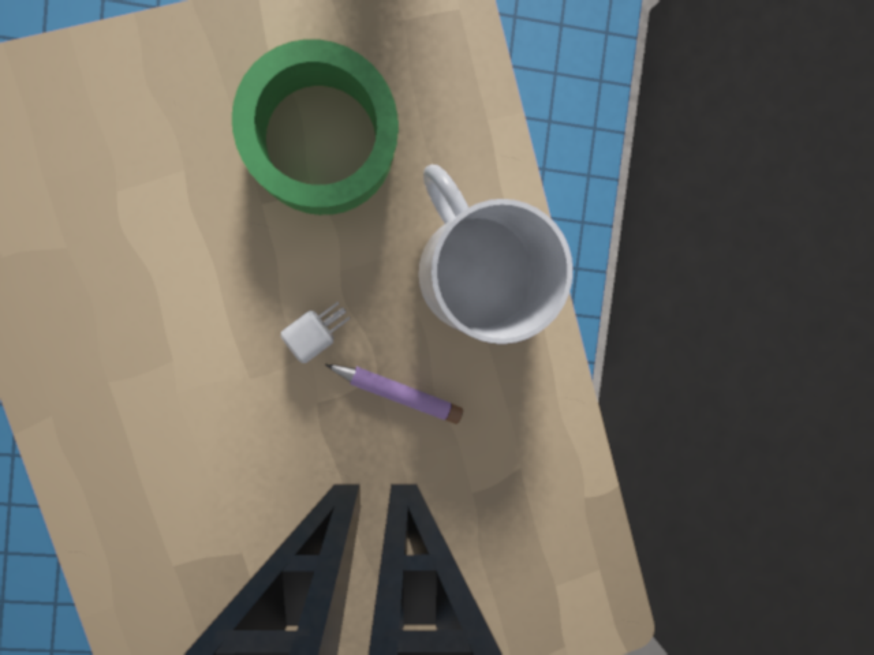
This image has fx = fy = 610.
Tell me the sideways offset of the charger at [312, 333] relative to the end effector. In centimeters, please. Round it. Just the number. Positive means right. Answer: -7
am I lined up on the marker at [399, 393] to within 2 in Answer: No.
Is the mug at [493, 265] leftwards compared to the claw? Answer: No.
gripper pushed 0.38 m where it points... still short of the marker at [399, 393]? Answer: No.
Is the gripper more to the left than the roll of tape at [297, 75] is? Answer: No.
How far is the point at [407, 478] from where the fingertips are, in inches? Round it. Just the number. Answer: 14
